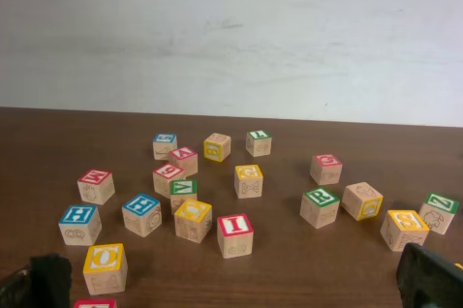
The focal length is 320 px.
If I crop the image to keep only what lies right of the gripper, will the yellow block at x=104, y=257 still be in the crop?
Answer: no
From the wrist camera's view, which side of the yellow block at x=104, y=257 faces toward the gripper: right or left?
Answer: right
